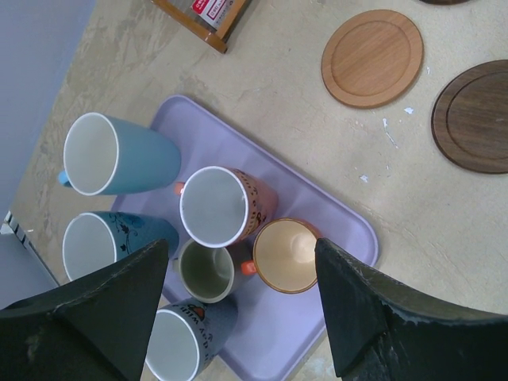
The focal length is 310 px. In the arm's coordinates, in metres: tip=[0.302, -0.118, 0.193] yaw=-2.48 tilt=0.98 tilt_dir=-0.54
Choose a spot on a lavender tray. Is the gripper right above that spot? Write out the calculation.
Lavender tray: at (279, 325)
Spot straight below the gripper: (332, 226)
Error right in the image ~ -0.057 m
Error up in the image ~ -0.106 m
Image right, in the arm's axes = (cos(yaw), sin(yaw)) = (cos(-2.48), sin(-2.48)) = (-0.789, -0.614)
Image up, in the arm's axes = (-sin(yaw), cos(yaw)) = (0.614, -0.789)
Move = error right * image right + error up * image up = -0.057 * (-0.789, -0.614) + (-0.106) * (0.614, -0.789) = (-0.020, 0.119) m
Goal = tip + move = (0.302, -0.118) + (-0.020, 0.119) = (0.282, 0.001) m
Length of the move = sqrt((-0.020)**2 + 0.119**2) = 0.121 m
Lined up (within 0.02 m)? 0.121 >= 0.02, so no
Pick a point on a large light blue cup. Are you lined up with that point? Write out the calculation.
Large light blue cup: at (103, 154)
Spot straight below the gripper: (332, 226)
Error right in the image ~ -0.236 m
Error up in the image ~ 0.078 m
Image right, in the arm's axes = (cos(yaw), sin(yaw)) = (cos(-2.48), sin(-2.48)) = (-0.789, -0.614)
Image up, in the arm's axes = (-sin(yaw), cos(yaw)) = (0.614, -0.789)
Move = error right * image right + error up * image up = -0.236 * (-0.789, -0.614) + 0.078 * (0.614, -0.789) = (0.234, 0.083) m
Goal = tip + move = (0.302, -0.118) + (0.234, 0.083) = (0.536, -0.035) m
Length of the move = sqrt(0.234**2 + 0.083**2) = 0.248 m
Lined up (within 0.02 m)? 0.248 >= 0.02, so no
